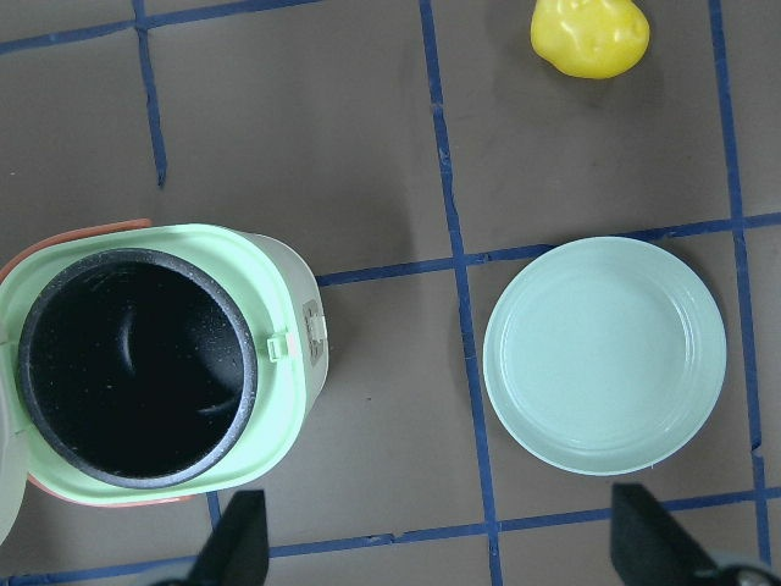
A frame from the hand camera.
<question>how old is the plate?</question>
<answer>can't tell from the photo</answer>
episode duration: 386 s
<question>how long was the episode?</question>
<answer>386 s</answer>
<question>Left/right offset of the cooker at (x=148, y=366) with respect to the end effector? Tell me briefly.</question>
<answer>Just about 202 mm to the left.</answer>
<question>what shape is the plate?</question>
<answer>round</answer>
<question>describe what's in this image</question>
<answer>A top-down view of a grey surface marked with a blue tape grid, holding an open cooker with a dark inner pot, a pale round plate and a shiny yellow object, with dark gripper fingers at the bottom edge.</answer>
